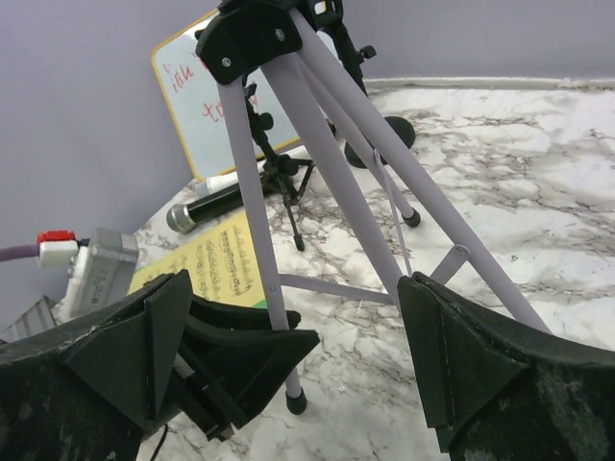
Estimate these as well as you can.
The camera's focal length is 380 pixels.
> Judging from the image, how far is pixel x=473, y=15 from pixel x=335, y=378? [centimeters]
54.4 centimeters
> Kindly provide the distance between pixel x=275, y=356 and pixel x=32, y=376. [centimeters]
21.0 centimeters
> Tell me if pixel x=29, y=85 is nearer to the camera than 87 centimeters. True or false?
true
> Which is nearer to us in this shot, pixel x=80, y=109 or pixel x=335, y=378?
pixel x=335, y=378
